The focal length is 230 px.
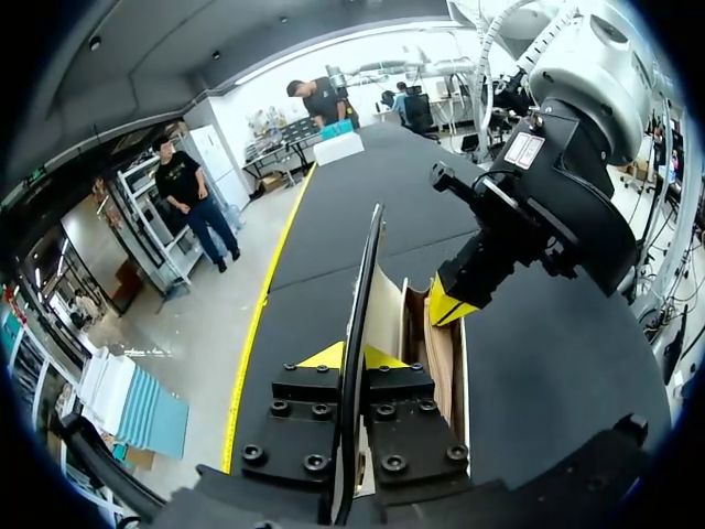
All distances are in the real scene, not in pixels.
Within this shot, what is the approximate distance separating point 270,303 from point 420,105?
200.39 inches

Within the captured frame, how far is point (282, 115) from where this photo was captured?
184.06 inches

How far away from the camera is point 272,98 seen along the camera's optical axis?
4.42m

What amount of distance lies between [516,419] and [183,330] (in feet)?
9.38

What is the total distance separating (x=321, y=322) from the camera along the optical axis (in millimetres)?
419

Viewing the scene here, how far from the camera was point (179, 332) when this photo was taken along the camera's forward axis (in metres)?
2.04

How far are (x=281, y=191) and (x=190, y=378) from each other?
4.21m

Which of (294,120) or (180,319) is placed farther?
(294,120)

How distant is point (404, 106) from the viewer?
3929 mm

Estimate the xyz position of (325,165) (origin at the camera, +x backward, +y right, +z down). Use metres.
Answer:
(-1.391, -0.170, -0.616)

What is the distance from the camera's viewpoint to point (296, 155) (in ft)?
16.62

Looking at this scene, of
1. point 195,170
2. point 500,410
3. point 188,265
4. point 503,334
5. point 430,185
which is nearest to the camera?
point 500,410

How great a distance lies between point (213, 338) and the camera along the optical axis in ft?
5.88

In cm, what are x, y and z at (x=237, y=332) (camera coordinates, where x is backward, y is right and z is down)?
(-176.6, -98.3, 59.6)

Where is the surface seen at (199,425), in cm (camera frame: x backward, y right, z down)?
(-107.1, -107.3, 115.1)

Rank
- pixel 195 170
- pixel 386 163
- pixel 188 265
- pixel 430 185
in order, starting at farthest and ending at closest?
pixel 188 265 → pixel 195 170 → pixel 386 163 → pixel 430 185

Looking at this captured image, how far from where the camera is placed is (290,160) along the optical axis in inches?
201.12

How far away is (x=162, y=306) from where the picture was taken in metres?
2.64

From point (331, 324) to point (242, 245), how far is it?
324.5 cm

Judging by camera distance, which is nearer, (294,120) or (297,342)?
(297,342)

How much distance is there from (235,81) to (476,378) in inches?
257.64

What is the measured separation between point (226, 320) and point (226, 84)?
18.184 feet

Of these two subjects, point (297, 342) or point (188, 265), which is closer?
point (297, 342)
